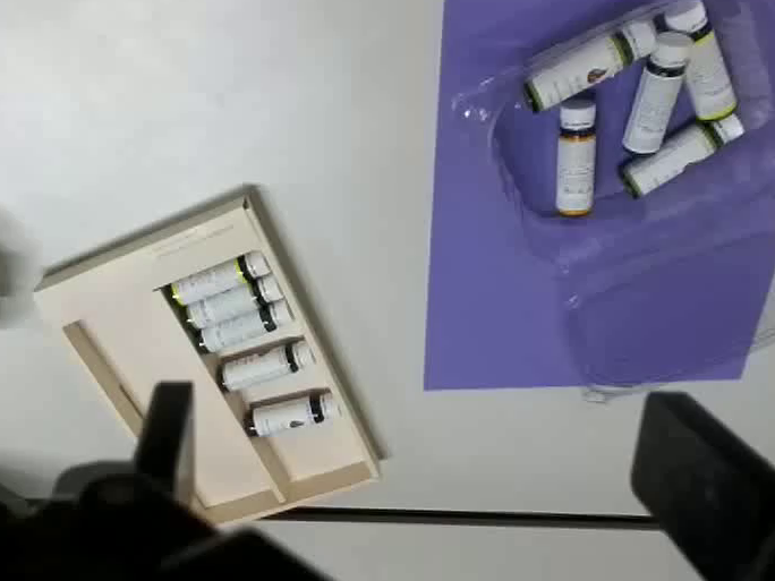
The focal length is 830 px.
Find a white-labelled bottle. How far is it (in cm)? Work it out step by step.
Position in the image: (661, 79)
Edge pixels: (636, 153), (678, 33)
Size in the image = √((678 − 636)² + (153 − 33)²) = 127 px
Real size ≈ 8.1 cm
Distance = focal length × real size / size in the image = 830 × 8.1 / 127 = 52.9 cm
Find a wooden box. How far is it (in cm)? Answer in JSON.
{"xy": [102, 295], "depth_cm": 62.9}
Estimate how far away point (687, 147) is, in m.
0.56
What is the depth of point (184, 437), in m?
0.14
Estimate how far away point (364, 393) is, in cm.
70.9
